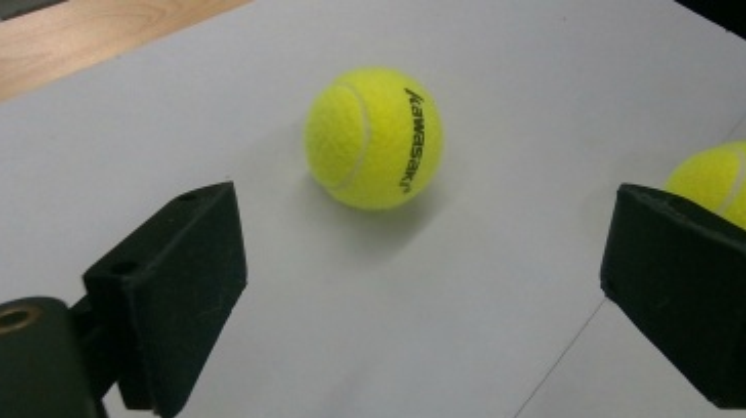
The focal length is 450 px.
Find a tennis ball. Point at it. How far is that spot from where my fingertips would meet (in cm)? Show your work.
Where the fingertips would meet: at (415, 226), depth ≈ 10.8 cm
Tennis ball: at (371, 126), depth ≈ 18.5 cm
Ahead = object depth - fingertip depth = 18.5 - 10.8 = 7.7 cm
Right of the fingertips ≈ -1.4 cm
Down from the fingertips ≈ -4.5 cm
Distance = sqrt(ahead^2 + right^2 + down^2) = sqrt(7.7^2 + (-1.4)^2 + (-4.5)^2) = 9.0 cm
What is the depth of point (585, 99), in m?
0.30
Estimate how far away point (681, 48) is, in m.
0.36
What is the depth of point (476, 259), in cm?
22.7
